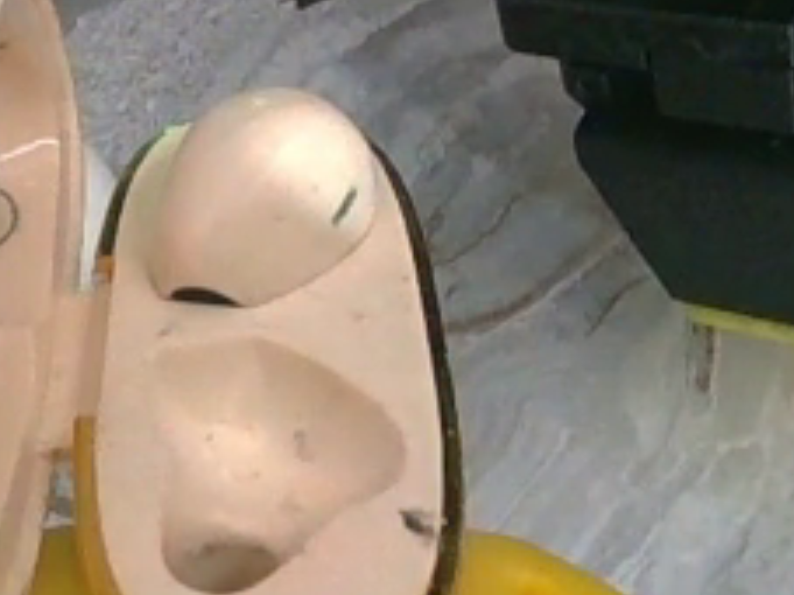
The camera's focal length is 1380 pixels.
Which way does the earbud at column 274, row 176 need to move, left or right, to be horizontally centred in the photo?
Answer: Right.
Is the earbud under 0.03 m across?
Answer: Yep.
